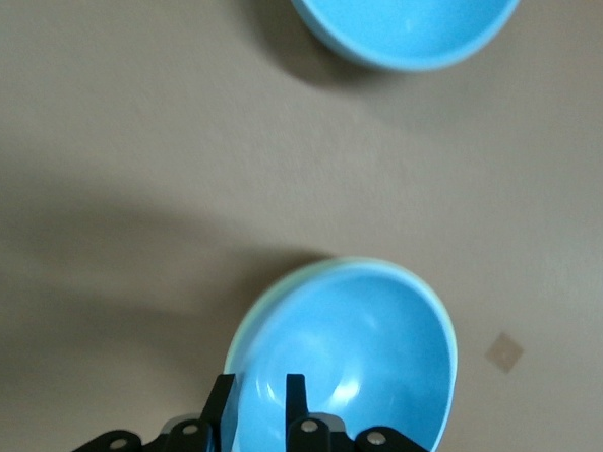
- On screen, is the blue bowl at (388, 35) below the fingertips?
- No.
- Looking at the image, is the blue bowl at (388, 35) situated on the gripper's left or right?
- Right for the blue bowl at (388, 35).
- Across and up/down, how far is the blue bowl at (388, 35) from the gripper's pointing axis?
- It's 6.8 centimeters right and 17.8 centimeters up.
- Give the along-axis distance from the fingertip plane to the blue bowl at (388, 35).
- Roughly 7.4 centimeters.
